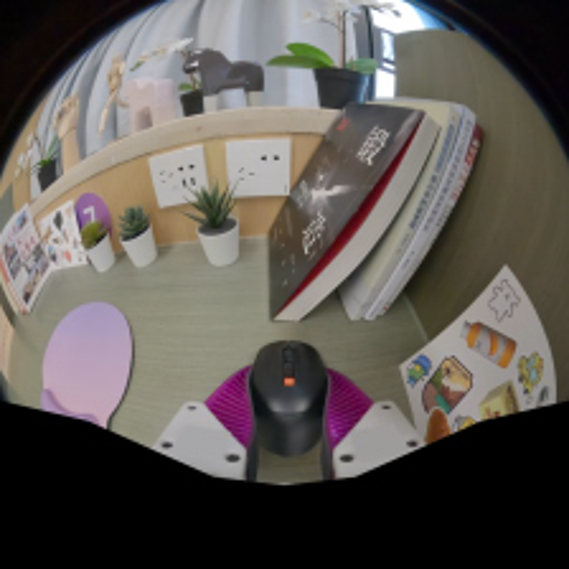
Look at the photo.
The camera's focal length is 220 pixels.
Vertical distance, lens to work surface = 20 centimeters.
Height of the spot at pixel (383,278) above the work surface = 7 centimeters.
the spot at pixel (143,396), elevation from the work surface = 0 centimeters.
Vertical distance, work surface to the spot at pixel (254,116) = 20 centimeters.
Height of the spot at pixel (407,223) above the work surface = 13 centimeters.
